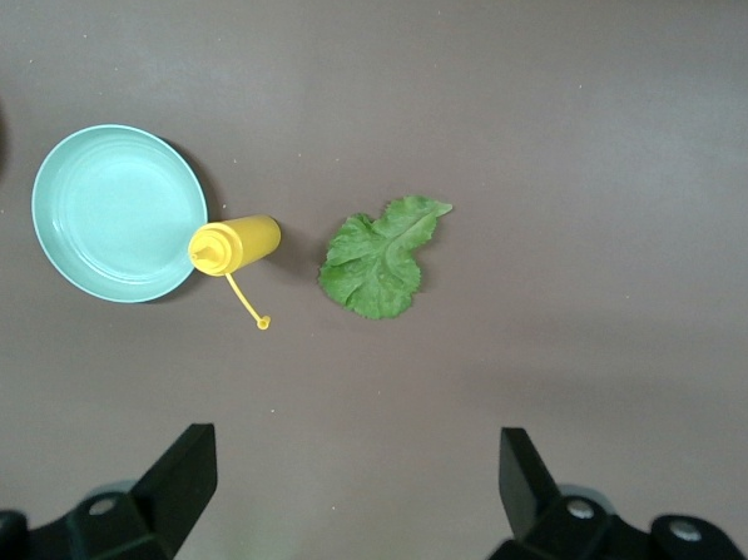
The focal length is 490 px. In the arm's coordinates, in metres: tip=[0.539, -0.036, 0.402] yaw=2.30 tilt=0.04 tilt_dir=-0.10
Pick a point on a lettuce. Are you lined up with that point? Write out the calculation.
Lettuce: pixel (381, 257)
Spot straight below the gripper: (391, 264)
Gap right in the picture ≈ -0.012 m
Gap up in the picture ≈ 0.008 m
Picture right, in the arm's axes = (cos(yaw), sin(yaw)) = (cos(2.30), sin(2.30)) = (-0.666, 0.746)
Picture up, in the arm's axes = (-sin(yaw), cos(yaw)) = (-0.746, -0.666)
Move = gap right * picture right + gap up * picture up = -0.012 * (-0.666, 0.746) + 0.008 * (-0.746, -0.666) = (0.002, -0.014) m
Goal = tip + move = (0.539, -0.036) + (0.002, -0.014) = (0.541, -0.050) m
Length of the move = sqrt(0.002^2 + (-0.014)^2) = 0.014 m
Lined up (within 0.02 m)? 0.014 < 0.02, so yes
